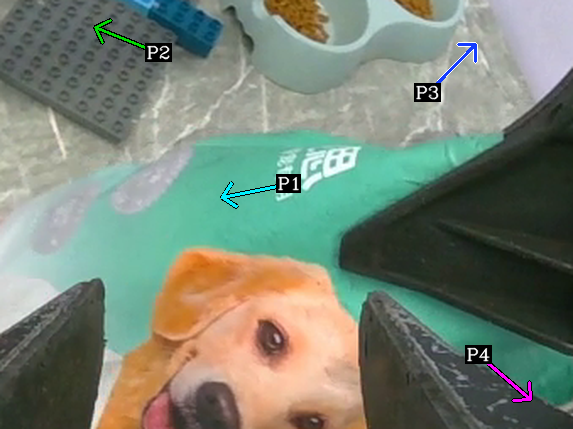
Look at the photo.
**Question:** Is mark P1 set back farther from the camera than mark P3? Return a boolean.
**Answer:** False

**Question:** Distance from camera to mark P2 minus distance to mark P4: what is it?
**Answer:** 524 millimeters.

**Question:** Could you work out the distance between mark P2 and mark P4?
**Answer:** 588 millimeters.

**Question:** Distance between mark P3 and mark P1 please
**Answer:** 720 millimeters.

